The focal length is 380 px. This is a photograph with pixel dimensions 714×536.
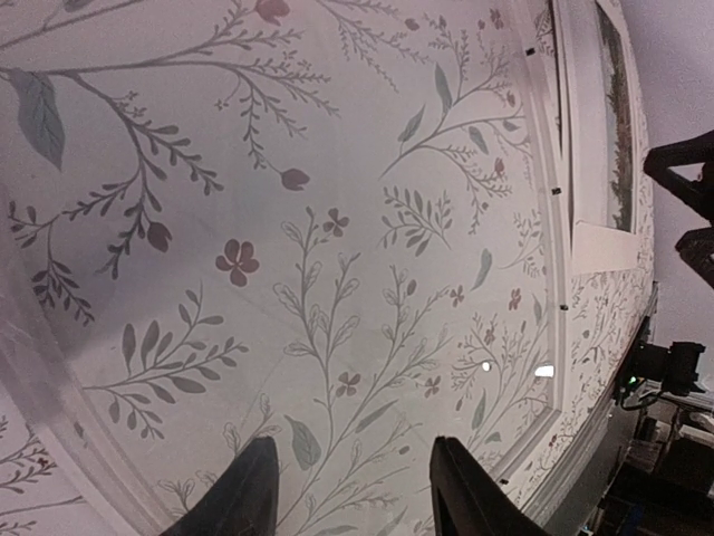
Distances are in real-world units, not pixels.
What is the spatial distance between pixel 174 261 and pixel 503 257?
0.650 ft

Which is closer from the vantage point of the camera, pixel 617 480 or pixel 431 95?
pixel 431 95

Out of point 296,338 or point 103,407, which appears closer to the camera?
point 103,407

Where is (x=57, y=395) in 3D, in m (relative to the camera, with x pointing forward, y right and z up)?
(0.100, -0.104, -0.047)

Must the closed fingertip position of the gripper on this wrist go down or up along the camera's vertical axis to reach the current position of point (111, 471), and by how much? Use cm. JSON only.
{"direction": "down", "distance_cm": 3.0}

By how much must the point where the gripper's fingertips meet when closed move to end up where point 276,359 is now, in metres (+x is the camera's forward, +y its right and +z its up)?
(0.057, -0.032, 0.012)

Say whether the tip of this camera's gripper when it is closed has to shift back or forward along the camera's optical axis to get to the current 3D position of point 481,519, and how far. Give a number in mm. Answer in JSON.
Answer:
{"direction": "back", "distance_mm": 38}

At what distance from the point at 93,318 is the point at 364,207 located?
4.71 inches

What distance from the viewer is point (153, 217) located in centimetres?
11.8

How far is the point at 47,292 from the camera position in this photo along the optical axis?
3.85 inches

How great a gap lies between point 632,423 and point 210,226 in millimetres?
1017

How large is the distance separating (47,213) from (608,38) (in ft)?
1.928

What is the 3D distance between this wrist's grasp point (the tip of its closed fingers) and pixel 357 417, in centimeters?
9.0

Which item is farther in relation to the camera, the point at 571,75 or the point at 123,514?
the point at 571,75

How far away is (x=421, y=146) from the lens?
18.5 centimetres

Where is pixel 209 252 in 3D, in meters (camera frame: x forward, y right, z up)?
(0.131, -0.052, 0.003)

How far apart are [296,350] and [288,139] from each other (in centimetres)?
8.6

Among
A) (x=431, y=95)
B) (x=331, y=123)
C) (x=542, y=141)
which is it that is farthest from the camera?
(x=542, y=141)

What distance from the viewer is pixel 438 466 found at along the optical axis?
86mm

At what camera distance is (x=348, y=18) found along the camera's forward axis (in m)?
0.152

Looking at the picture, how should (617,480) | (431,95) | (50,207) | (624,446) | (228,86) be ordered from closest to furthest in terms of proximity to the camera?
(50,207) → (228,86) → (431,95) → (624,446) → (617,480)

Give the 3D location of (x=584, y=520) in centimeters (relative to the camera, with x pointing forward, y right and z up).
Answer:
(61.5, 52.3, -58.6)

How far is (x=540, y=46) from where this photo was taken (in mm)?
254

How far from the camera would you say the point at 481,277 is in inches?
8.89

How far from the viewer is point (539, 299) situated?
0.277m

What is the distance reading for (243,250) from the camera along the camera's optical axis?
0.455 ft

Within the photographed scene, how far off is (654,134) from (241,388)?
756 millimetres
